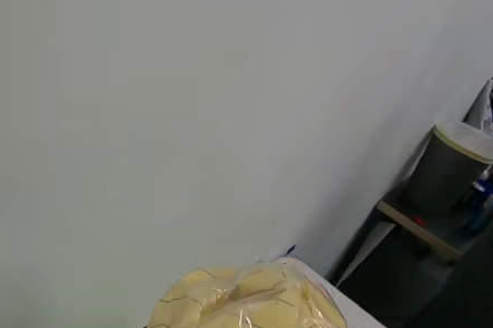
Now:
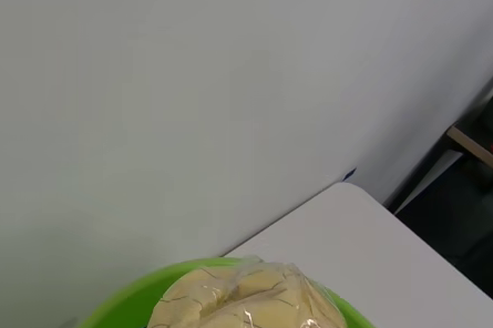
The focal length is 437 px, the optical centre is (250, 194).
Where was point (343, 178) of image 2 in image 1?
[287, 253]
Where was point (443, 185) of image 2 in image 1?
[383, 253]
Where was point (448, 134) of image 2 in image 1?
[378, 208]
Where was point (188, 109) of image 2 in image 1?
[158, 211]
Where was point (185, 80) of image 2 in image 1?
[157, 191]
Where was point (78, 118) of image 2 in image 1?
[82, 224]
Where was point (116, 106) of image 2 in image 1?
[108, 214]
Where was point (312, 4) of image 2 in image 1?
[248, 130]
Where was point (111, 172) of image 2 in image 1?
[99, 262]
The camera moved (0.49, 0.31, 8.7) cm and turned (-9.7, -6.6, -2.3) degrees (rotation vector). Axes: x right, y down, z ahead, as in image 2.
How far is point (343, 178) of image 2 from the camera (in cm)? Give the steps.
Same point in image 1: (287, 253)
Lens distortion: small
With the camera's turn undone = (287, 253) rotated by (9.7, 6.6, 2.3) degrees = (337, 181)
Shift in x = 337 − 343 = -6 px, too small to triangulate
Depth by eye ≈ 66.8 cm
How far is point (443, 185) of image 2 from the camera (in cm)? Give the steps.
Same point in image 1: (383, 253)
Lens distortion: small
With the camera's turn undone = (383, 253) rotated by (9.7, 6.6, 2.3) degrees = (438, 186)
Shift in x = 438 − 443 = -5 px, too small to triangulate
Depth by eye ≈ 231.5 cm
